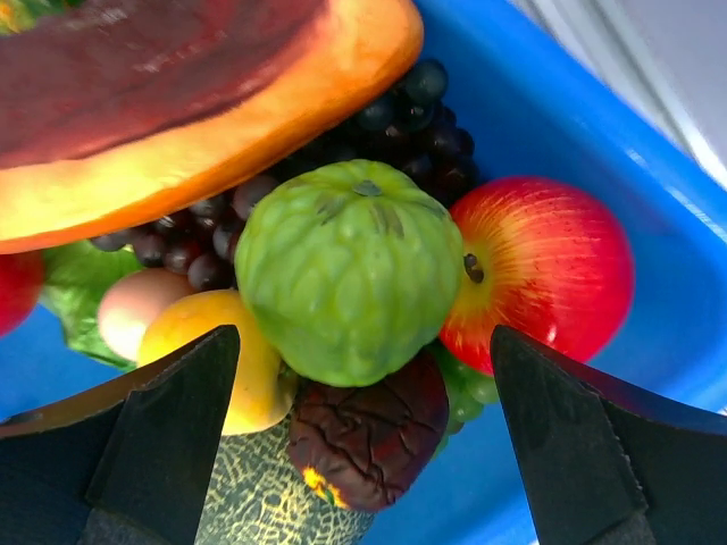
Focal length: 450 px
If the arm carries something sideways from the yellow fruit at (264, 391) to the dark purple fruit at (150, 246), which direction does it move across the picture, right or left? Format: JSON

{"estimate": "left"}

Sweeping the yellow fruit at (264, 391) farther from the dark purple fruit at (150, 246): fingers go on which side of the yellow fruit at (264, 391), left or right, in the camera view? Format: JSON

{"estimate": "left"}

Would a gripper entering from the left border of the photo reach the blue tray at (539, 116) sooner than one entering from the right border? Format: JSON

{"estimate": "no"}

